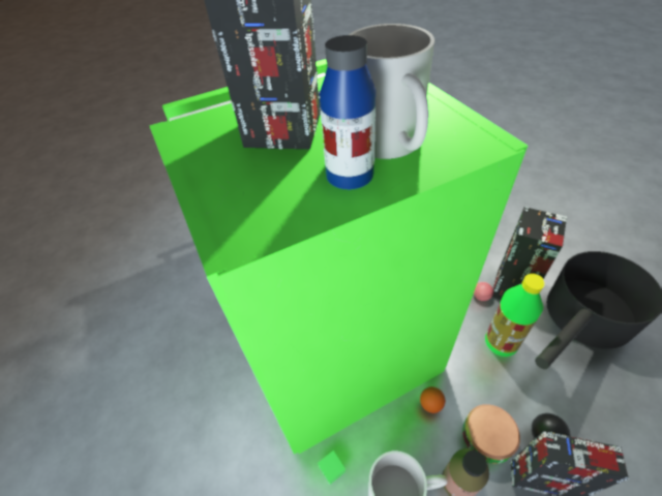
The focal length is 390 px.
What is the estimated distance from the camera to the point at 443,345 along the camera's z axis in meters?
0.637

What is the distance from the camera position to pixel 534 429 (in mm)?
630

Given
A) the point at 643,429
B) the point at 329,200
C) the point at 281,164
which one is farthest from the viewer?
the point at 643,429

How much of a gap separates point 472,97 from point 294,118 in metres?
1.246

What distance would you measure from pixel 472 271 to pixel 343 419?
0.336m

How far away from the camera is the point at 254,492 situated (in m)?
0.626

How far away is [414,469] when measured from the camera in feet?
1.958

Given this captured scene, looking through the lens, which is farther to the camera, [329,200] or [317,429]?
[317,429]

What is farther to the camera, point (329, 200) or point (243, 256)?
point (329, 200)

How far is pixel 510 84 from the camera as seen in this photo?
1.456 meters

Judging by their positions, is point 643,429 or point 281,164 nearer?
point 281,164

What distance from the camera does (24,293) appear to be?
3.043 ft

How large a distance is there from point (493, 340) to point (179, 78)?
160.8 centimetres

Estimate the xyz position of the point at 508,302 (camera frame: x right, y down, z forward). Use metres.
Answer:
(0.302, 0.092, 0.663)

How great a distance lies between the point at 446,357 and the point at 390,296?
1.029 ft

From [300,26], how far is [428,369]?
1.882ft

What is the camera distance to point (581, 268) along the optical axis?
824 mm

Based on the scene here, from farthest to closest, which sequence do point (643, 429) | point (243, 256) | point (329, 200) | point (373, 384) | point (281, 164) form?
point (643, 429) → point (373, 384) → point (281, 164) → point (329, 200) → point (243, 256)

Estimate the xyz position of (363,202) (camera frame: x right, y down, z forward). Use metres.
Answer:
(0.028, -0.040, 0.337)

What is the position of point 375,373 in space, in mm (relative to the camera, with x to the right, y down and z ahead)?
(67, 186, 578)

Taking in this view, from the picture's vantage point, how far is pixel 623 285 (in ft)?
2.632

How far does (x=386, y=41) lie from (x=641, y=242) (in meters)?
0.894

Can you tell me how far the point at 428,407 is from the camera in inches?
26.27
